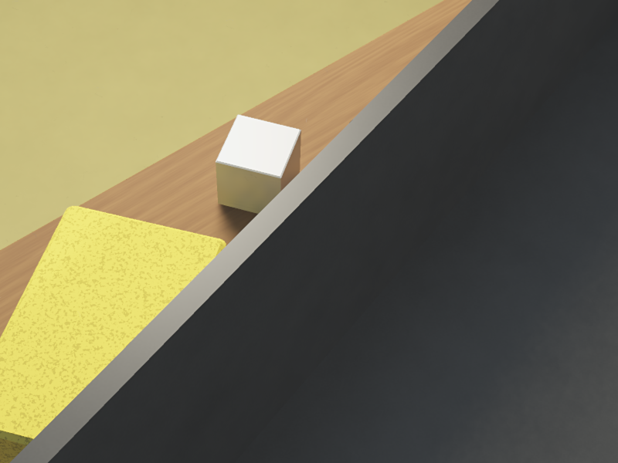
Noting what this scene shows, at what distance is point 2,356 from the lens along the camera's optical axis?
0.395 m

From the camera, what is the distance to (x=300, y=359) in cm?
41.7

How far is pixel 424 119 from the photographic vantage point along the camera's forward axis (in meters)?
0.396

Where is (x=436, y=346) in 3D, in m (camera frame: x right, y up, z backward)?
(0.051, -0.046, -0.447)

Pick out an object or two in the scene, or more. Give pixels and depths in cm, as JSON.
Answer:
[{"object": "cube", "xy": [256, 163], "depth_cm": 46.9}]

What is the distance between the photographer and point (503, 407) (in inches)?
16.95

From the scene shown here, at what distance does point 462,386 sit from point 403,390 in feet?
0.076

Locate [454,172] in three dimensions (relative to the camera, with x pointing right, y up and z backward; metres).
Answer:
(0.060, 0.024, -0.463)

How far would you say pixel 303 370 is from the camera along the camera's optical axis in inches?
16.83

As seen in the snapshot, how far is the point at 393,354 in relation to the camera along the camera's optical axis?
1.455 feet

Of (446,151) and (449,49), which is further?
(446,151)

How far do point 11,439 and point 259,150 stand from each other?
0.163 metres

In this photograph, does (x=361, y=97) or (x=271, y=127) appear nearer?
(x=271, y=127)

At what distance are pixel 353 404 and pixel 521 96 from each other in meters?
0.160

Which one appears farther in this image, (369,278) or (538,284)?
(538,284)

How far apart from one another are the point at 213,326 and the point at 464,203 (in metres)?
0.192

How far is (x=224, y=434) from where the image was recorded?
0.388 meters

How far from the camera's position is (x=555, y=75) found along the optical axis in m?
0.522
